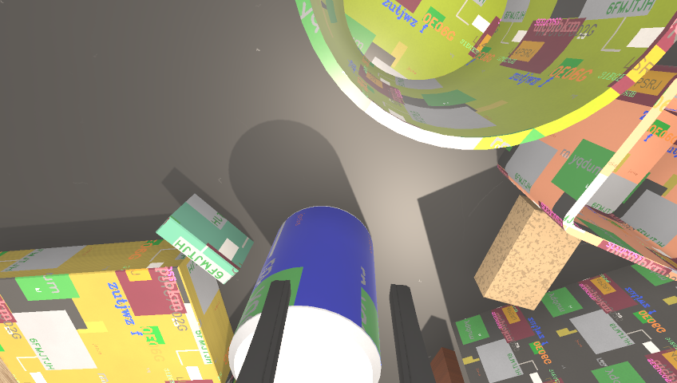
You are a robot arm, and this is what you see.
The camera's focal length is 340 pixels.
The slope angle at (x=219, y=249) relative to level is 89 deg.
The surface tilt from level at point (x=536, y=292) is 0 deg.
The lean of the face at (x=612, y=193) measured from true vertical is 90 deg.
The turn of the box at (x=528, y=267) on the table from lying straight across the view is 74 deg.
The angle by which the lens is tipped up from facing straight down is 24 deg.
